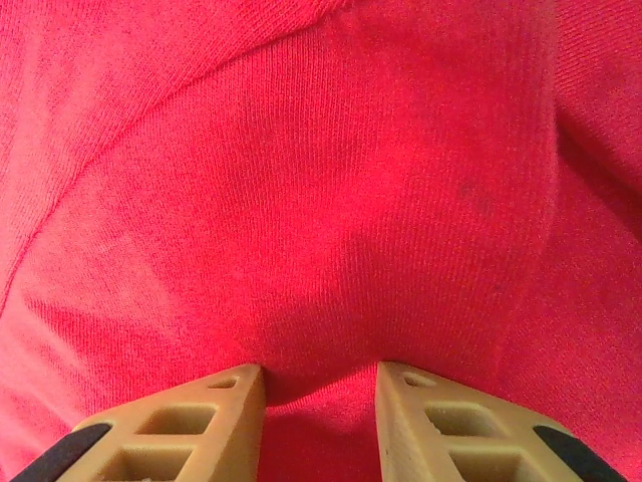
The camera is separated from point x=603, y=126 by 6.5 cm.
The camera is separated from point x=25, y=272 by 9.1 cm.
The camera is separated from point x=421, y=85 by 6.7 cm.
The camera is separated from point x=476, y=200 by 7.0 cm.
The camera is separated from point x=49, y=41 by 7.5 cm.
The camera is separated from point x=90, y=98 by 7.5 cm.
